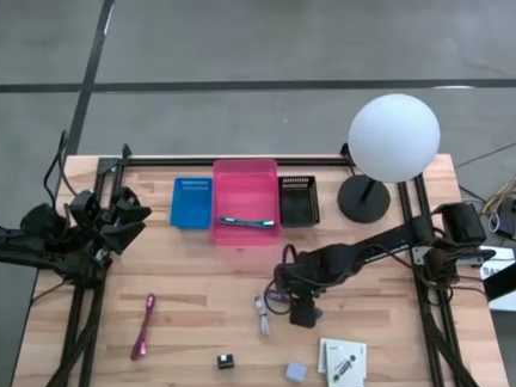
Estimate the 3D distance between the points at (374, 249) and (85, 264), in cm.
66.6
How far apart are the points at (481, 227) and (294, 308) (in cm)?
42.8
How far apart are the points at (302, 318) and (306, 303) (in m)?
0.039
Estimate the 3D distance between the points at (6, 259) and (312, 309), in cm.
70.7
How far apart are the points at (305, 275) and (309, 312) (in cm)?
13.3
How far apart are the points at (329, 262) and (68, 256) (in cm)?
53.9
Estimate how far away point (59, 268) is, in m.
0.892
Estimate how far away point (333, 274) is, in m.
0.764
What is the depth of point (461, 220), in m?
0.677
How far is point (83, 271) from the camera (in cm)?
91.0
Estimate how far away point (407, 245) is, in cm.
68.8
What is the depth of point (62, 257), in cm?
77.8
